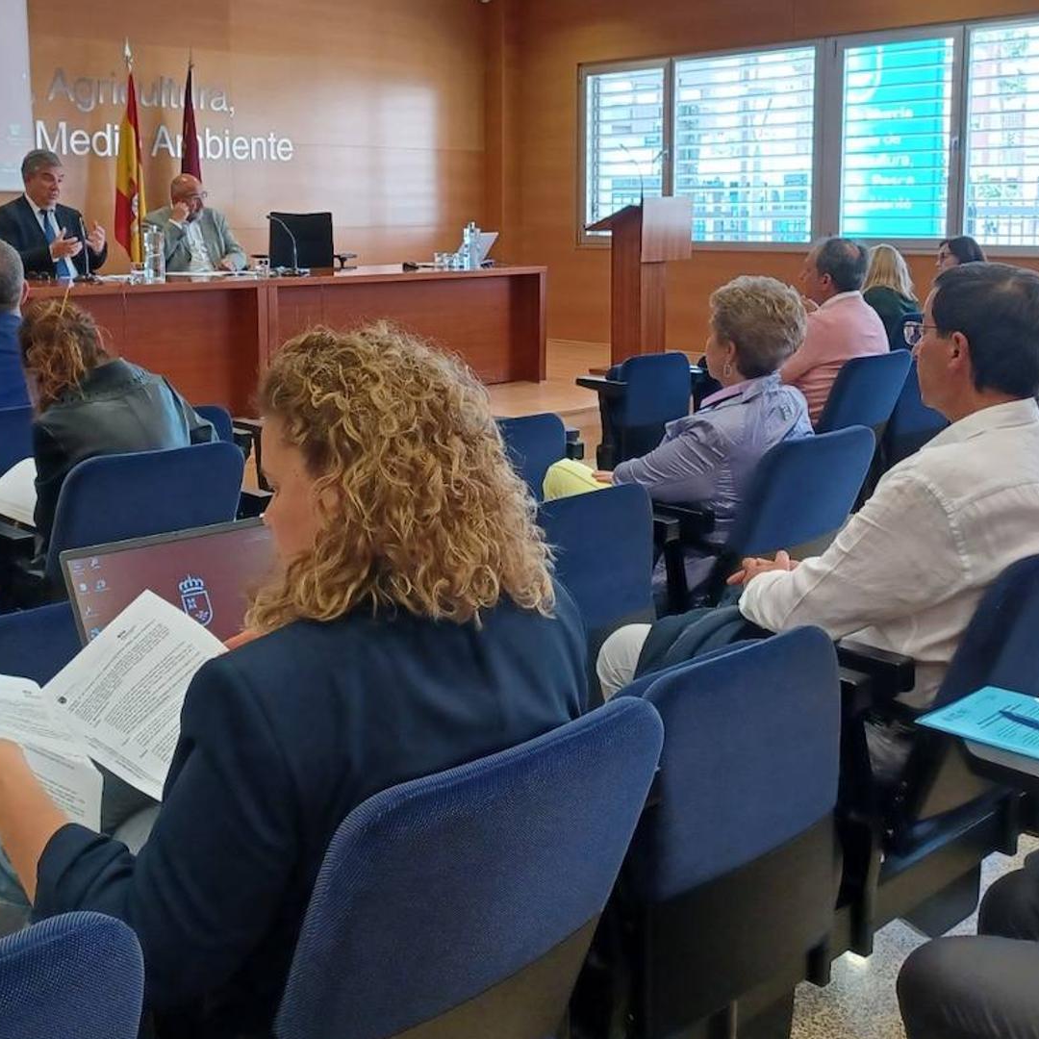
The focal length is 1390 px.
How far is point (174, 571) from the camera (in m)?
1.924
